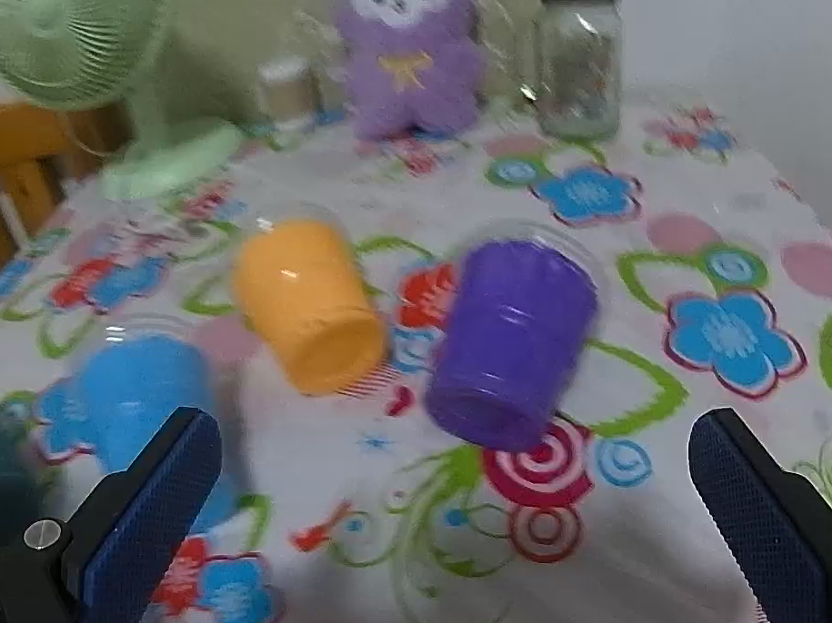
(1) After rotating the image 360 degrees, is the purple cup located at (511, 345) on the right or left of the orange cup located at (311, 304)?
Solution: right
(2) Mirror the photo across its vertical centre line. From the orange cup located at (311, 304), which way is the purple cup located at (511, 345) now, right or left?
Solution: left
